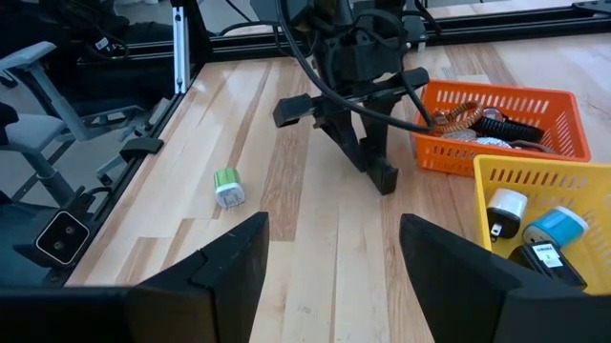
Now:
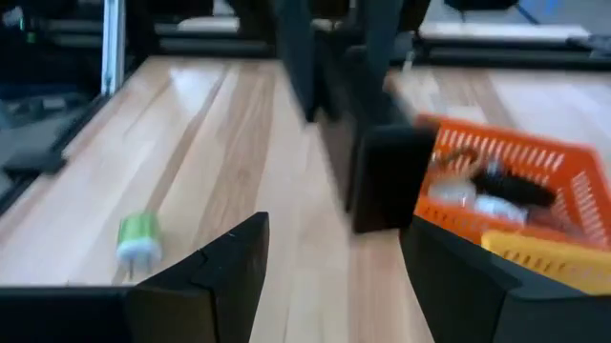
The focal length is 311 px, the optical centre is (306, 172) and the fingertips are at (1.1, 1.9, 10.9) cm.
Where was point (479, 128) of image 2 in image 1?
[477, 86]
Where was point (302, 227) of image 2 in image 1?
[342, 174]
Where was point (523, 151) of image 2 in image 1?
[515, 102]
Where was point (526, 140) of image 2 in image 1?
[517, 92]
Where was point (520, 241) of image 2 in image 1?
[504, 159]
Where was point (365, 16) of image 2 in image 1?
[372, 8]
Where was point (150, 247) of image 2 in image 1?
[236, 190]
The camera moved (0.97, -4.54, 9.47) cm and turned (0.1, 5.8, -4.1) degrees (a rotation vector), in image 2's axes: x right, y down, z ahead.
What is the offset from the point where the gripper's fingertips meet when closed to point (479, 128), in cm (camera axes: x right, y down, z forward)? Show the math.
In image 1: (477, 86)
Lens distortion: small
Without the rotation = (477, 86) rotated by (-0.1, -5.8, 4.1) degrees = (443, 102)
Shift in x = 443 - 479 = -36 px
Pixels from centre = 443 - 306 = 137 px
Depth = (focal length * move right - pixels from centre * move ahead) / shift = (311 * 0.97 - 137 * 9.47) / (-36) = (301.67 - 1297.39) / (-36) = -995.72 / (-36) = 27.7 cm
Right of the camera: about 15.6 cm
Down from the camera: about -4.0 cm
Offset = (right, down, depth) - fingertips = (15.6, -4.0, 27.7) - (1.1, 1.9, 10.9) = (14.5, -5.9, 16.8) cm
Is that point where the fingertips would close? no
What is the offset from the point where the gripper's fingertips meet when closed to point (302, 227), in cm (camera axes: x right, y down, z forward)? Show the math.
In image 1: (342, 174)
Lens distortion: small
Without the rotation = (342, 174) rotated by (-0.1, -5.8, 4.1) degrees = (310, 176)
Shift in y = 176 - 227 = -51 px
Pixels from centre = 176 - 172 = 4 px
Depth = (focal length * move down - pixels from centre * move ahead) / shift = (311 * (-4.54) - 4 * 9.47) / (-51) = (-1411.94 - 37.88) / (-51) = -1449.82 / (-51) = 28.4 cm
Right of the camera = (x - centre x) * depth / focal length = (302 - 306) * 28.4 / 311 = -0.4 cm
Down from the camera = (y - centre y) * depth / focal length = (227 - 172) * 28.4 / 311 = 5.0 cm
Offset = (right, down, depth) - fingertips = (-0.4, 5.0, 28.4) - (1.1, 1.9, 10.9) = (-1.5, 3.1, 17.5) cm
Is that point where the fingertips would close? no
